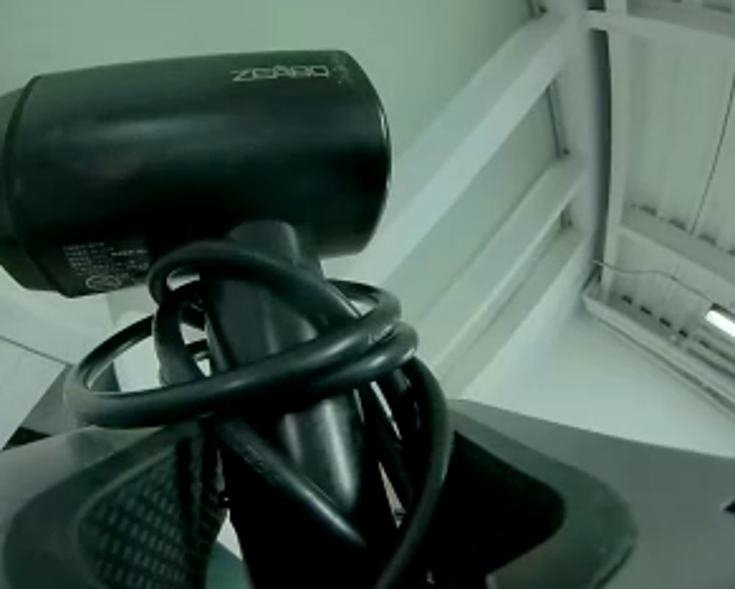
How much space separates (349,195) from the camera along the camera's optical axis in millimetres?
112

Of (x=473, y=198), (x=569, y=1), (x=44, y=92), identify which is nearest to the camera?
(x=44, y=92)

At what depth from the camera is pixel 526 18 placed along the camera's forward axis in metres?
1.39

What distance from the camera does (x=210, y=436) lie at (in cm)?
9.2

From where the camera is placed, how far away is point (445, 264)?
199.9 centimetres

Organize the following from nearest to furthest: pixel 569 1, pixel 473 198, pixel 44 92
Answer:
pixel 44 92, pixel 569 1, pixel 473 198

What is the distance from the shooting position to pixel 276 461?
9.1 cm

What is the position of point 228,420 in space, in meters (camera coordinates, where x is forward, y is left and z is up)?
(0.090, 0.033, -0.032)

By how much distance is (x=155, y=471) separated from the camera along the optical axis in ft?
0.23

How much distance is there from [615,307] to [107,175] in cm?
442.0

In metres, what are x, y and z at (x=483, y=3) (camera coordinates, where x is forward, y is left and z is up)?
(1.195, -0.490, 1.088)

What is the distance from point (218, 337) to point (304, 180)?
5.1 centimetres

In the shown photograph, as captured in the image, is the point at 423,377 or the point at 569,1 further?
the point at 569,1

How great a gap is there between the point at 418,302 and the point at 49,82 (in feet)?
6.51

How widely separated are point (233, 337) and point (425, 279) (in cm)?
188.3

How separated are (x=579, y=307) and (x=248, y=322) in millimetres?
4354

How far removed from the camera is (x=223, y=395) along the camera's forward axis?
8.5 cm

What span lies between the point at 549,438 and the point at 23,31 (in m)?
0.97

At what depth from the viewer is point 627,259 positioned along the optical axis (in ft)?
10.08

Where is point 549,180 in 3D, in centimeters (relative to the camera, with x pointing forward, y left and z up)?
(215.0, -110.6, 64.3)

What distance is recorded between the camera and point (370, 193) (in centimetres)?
11.4

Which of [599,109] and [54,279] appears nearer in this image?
[54,279]

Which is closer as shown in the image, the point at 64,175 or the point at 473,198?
the point at 64,175
